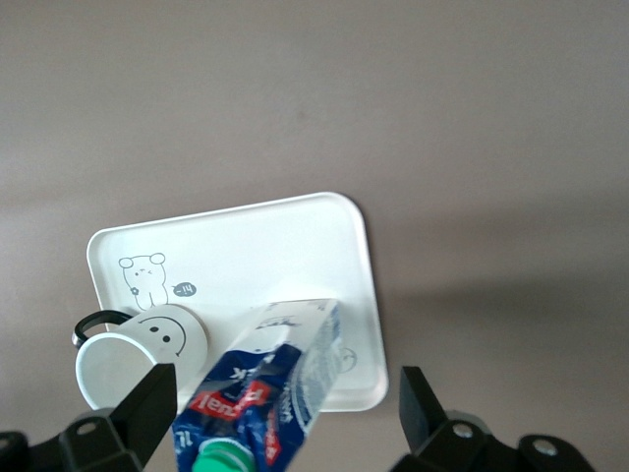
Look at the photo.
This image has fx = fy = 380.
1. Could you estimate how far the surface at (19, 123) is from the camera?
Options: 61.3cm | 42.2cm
42.2cm
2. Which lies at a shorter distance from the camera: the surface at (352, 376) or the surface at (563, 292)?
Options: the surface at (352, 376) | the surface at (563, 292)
the surface at (563, 292)
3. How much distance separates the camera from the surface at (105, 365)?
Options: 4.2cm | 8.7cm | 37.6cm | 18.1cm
37.6cm
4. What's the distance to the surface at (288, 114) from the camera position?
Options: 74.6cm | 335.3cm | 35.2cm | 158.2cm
35.2cm
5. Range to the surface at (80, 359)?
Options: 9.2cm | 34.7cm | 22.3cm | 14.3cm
34.7cm
